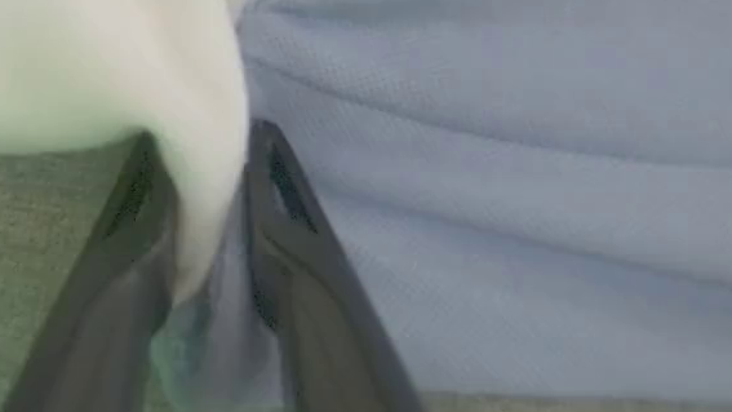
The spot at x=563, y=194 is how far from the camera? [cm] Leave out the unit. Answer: 11.6
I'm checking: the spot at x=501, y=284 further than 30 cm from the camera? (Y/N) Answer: N
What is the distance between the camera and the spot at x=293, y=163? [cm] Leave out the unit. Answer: 9.1
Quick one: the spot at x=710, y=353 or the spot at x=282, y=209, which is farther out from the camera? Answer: spot at x=710, y=353
